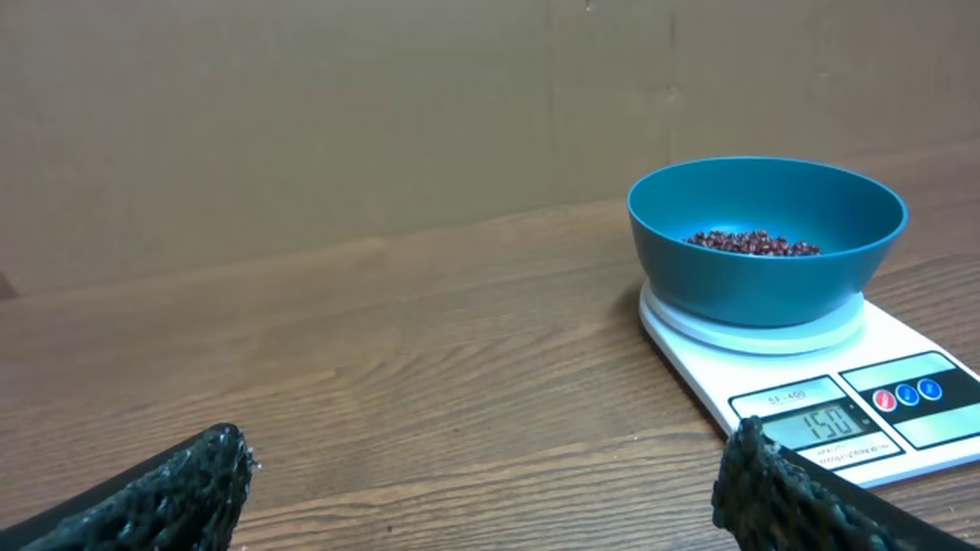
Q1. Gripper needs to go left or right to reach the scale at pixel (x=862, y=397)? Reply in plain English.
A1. The scale at pixel (x=862, y=397) lies to the gripper's right.

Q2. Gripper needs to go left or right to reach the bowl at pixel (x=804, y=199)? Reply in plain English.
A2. The bowl at pixel (x=804, y=199) lies to the gripper's right.

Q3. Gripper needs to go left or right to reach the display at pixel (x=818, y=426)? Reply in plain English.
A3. The display at pixel (x=818, y=426) lies to the gripper's right.

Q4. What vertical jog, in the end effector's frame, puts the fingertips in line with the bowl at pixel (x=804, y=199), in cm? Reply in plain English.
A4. The TCP, moving up or down in the end effector's frame to center on the bowl at pixel (x=804, y=199), needs to go 4.1 centimeters down.

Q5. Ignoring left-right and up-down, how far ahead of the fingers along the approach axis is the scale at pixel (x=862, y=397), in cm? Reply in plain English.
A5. Along the gripper's pointing direction, the scale at pixel (x=862, y=397) lies ahead of the fingertips by 15.4 centimeters.

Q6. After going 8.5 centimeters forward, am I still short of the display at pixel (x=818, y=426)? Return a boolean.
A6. true

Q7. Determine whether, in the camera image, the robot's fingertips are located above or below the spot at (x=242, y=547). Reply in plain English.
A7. In the camera image, the robot's fingertips are above the spot at (x=242, y=547).

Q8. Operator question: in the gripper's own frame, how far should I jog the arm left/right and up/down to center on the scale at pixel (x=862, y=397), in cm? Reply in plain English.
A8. To line the gripper up with the scale at pixel (x=862, y=397) in its own frame, it should move 21.4 centimeters to the right and 11.4 centimeters down.

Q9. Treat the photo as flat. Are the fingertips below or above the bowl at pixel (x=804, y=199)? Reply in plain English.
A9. The fingertips appear below the bowl at pixel (x=804, y=199) in the photo.

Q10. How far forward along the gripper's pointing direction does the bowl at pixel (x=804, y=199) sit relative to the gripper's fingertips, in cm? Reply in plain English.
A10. The approach-axis offset between the TCP and the bowl at pixel (x=804, y=199) is 29.7 centimeters.

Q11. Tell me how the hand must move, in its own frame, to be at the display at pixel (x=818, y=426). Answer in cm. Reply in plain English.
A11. Measured from the fingertips in the gripper's frame, the display at pixel (x=818, y=426) lies 18.0 centimeters to the right, 12.1 centimeters down and 13.8 centimeters forward.

